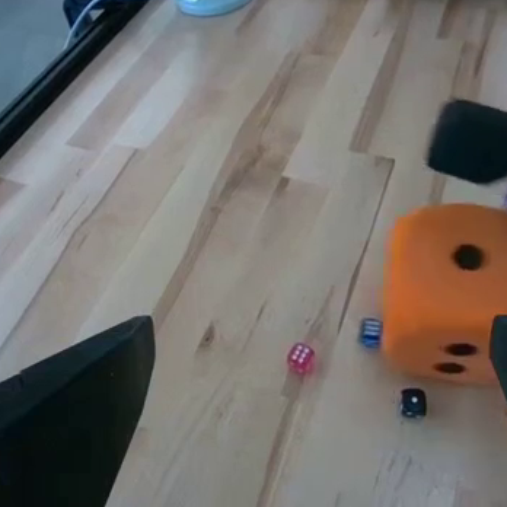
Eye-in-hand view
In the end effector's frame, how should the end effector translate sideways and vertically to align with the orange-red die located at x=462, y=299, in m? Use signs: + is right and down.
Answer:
(0.077, 0.046)
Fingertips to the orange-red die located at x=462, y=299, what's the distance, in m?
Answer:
0.143
